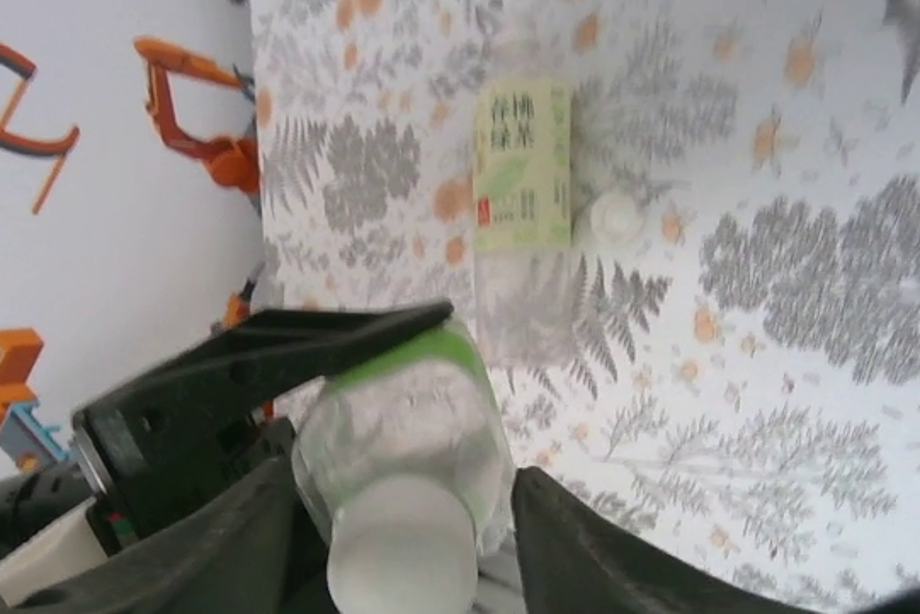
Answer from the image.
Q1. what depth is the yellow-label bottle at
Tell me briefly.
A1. The camera is 15.4 in from the yellow-label bottle.

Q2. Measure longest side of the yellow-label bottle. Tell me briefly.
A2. I'd put the yellow-label bottle at 9.0 in.

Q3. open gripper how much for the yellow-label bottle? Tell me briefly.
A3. It's about 2.2 in across.

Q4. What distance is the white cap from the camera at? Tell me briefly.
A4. Looks like 5.4 in.

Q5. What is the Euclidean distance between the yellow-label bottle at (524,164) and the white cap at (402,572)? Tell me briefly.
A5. I'd say 12.3 in.

